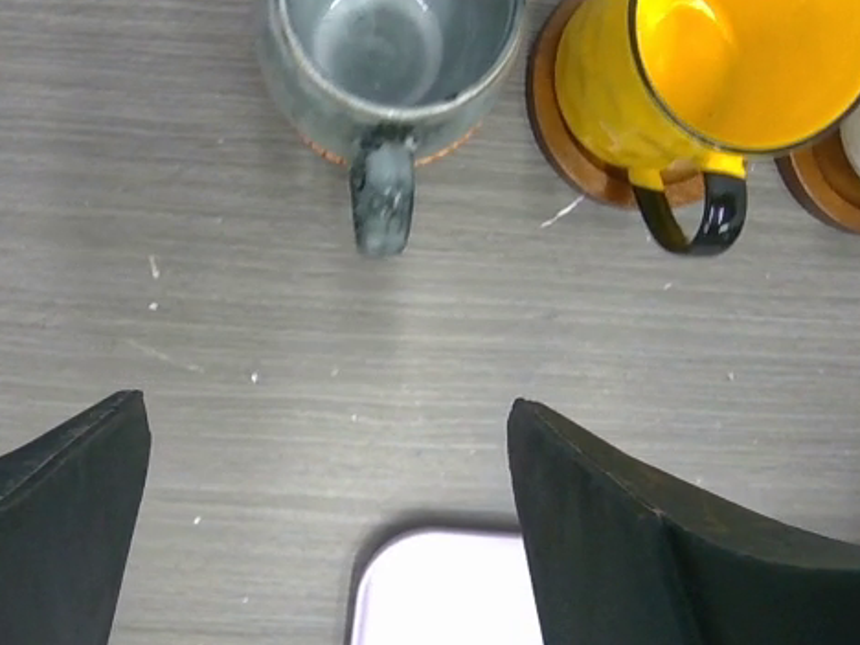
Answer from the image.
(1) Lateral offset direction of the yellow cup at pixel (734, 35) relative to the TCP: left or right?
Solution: For the yellow cup at pixel (734, 35), it's right.
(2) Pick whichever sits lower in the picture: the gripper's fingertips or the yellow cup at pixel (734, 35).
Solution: The gripper's fingertips are lower in the picture.
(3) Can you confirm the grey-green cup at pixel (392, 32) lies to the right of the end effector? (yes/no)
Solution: Yes
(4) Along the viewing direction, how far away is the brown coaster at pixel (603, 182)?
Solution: I'd estimate 31.4 centimetres.
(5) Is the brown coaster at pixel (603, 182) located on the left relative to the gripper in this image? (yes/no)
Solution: No
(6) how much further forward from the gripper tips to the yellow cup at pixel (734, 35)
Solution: Roughly 19.6 centimetres.
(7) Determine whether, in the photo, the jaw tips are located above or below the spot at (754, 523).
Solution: In the photo, the jaw tips are above the spot at (754, 523).
